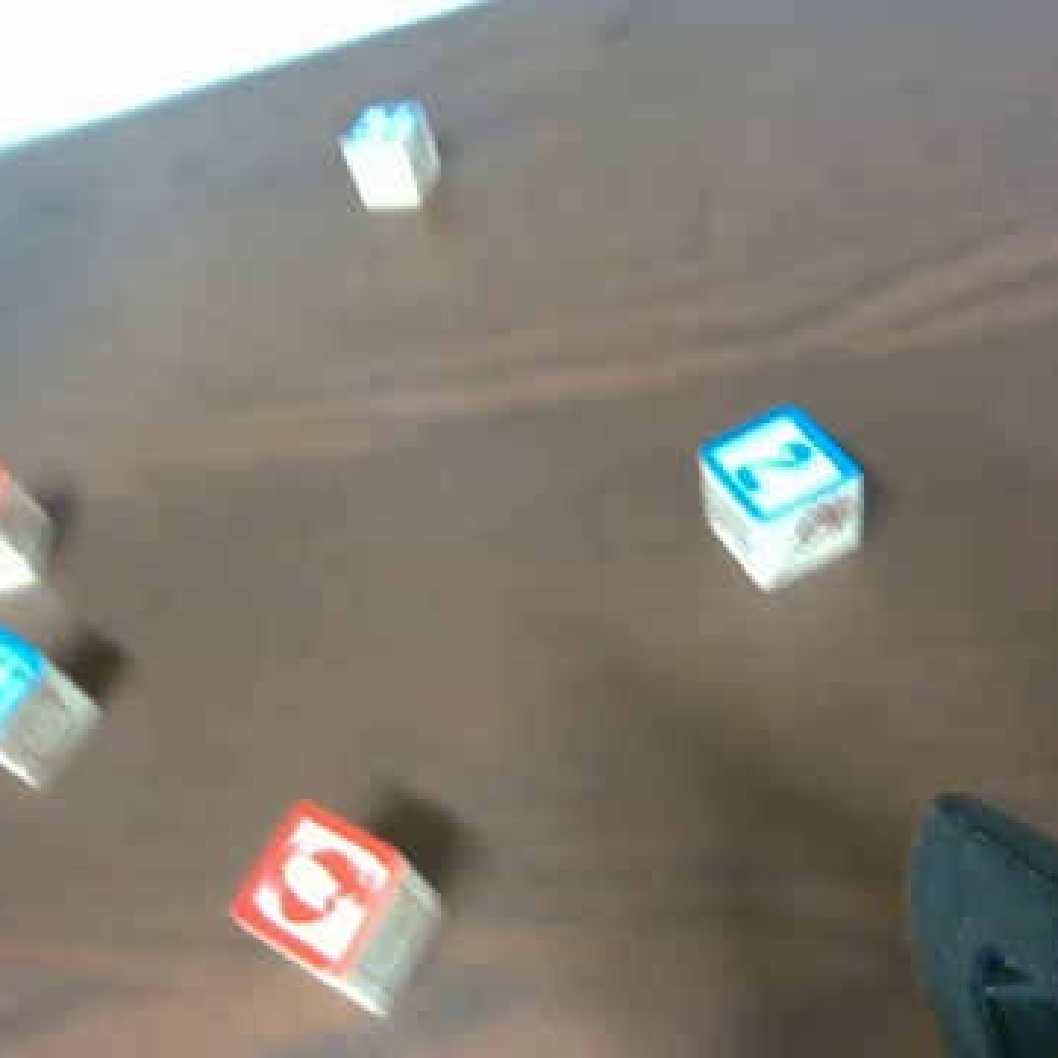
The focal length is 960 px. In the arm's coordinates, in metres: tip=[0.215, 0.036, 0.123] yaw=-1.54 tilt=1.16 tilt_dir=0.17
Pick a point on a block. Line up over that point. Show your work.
Block: pixel (783, 486)
Where the gripper would land: below the image
Gap right in the image ≈ 0.058 m
Gap up in the image ≈ 0.128 m
Image right, in the arm's axes = (cos(yaw), sin(yaw)) = (cos(-1.54), sin(-1.54)) = (0.031, -1.000)
Image up, in the arm's axes = (-sin(yaw), cos(yaw)) = (1.000, 0.031)
Move = gap right × image right + gap up × image up = 0.058 × (0.031, -1.000) + 0.128 × (1.000, 0.031) = (0.130, -0.054) m
Goal = tip + move = (0.215, 0.036) + (0.130, -0.054) = (0.345, -0.018) m
Distance to move = √(0.130² + (-0.054)²) = 0.141 m
Already lined up (within 0.02 m)? 0.141 ≥ 0.02, so no
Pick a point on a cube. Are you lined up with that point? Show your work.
Cube: pixel (392, 157)
Where the gripper would land: below the image
Gap right in the image ≈ -0.054 m
Gap up in the image ≈ 0.357 m
Image right, in the arm's axes = (cos(yaw), sin(yaw)) = (cos(-1.54), sin(-1.54)) = (0.031, -1.000)
Image up, in the arm's axes = (-sin(yaw), cos(yaw)) = (1.000, 0.031)
Move = gap right × image right + gap up × image up = -0.054 × (0.031, -1.000) + 0.357 × (1.000, 0.031) = (0.355, 0.065) m
Goal = tip + move = (0.215, 0.036) + (0.355, 0.065) = (0.570, 0.101) m
Distance to move = √(0.355² + 0.065²) = 0.361 m
Lined up (within 0.02 m)? 0.361 ≥ 0.02, so no
